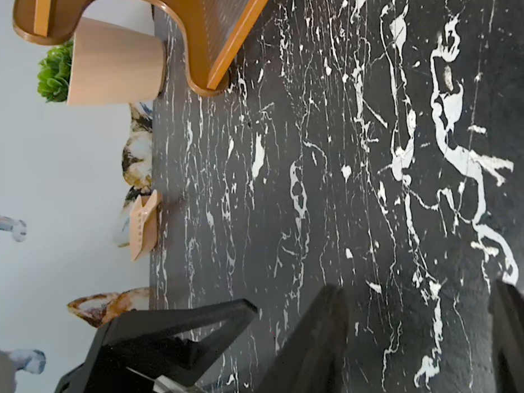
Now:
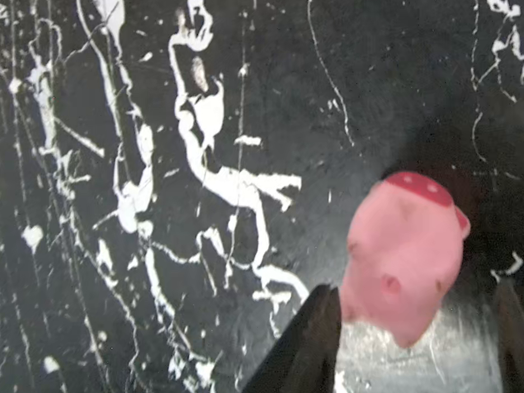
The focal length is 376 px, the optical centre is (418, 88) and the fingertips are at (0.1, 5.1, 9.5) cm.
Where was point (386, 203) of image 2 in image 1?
out of view
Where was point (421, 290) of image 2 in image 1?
out of view
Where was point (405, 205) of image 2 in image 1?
out of view
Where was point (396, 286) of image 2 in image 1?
out of view
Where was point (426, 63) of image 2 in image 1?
out of view
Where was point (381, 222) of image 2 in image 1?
out of view
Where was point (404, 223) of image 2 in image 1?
out of view
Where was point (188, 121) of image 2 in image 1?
[438, 110]
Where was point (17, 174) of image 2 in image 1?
[341, 132]
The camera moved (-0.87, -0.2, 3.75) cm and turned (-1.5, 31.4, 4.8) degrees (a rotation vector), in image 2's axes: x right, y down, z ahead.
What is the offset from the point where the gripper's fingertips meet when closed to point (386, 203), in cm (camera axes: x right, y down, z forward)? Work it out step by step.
Match in image 1: out of view, so can't triangulate
Depth by eye: about 9.7 cm
Right of the camera: about -0.8 cm
Down from the camera: about 2.8 cm
Offset = (right, down, depth) - fingertips = (-0.8, 2.8, 9.7) - (0.1, 5.1, 9.5) = (-0.9, -2.3, 0.2) cm
Between the fingers? no
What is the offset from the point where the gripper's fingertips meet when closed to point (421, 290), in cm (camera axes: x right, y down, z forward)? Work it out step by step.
Match in image 1: out of view, so can't triangulate
Depth by eye: about 9.4 cm
Right of the camera: about 0.1 cm
Down from the camera: about 4.7 cm
Offset = (right, down, depth) - fingertips = (0.1, 4.7, 9.4) - (0.1, 5.1, 9.5) = (0.0, -0.4, -0.1) cm
Between the fingers? yes
